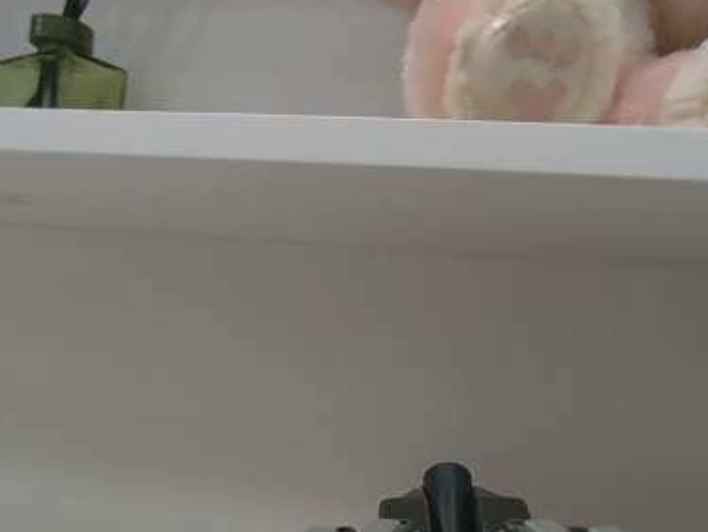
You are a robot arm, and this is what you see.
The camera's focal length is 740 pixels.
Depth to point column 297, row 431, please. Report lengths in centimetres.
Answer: Approximately 46.8cm
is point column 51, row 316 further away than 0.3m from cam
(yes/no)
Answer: Yes
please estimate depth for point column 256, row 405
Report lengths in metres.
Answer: Approximately 0.478m
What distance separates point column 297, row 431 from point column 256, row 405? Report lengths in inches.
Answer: Approximately 1.3in
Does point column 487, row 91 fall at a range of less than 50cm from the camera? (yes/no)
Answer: Yes
